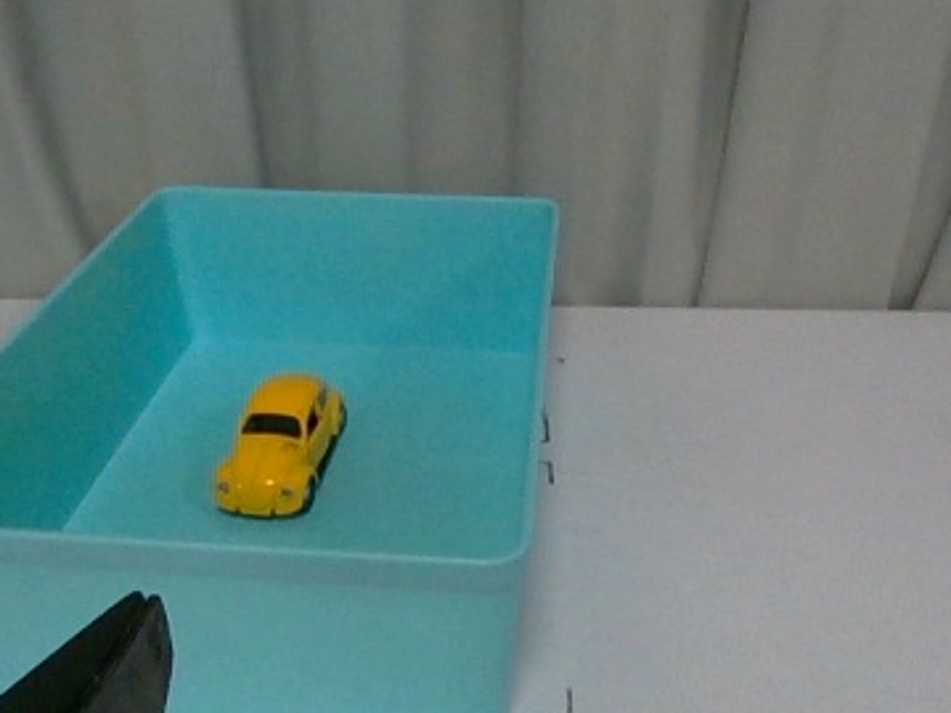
1. Sideways distance, fingertips to the turquoise plastic bin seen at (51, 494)? Use a full sentence.
Taken left-right from the claw, the turquoise plastic bin is located 20.6 cm left.
2. Ignoring left-right and up-down, how far ahead of the fingers along the gripper's pointing direction is the turquoise plastic bin? Use a full sentence.
Ignoring sideways offset, the turquoise plastic bin is ahead of the fingertips along the gripper's axis by 31.5 cm.
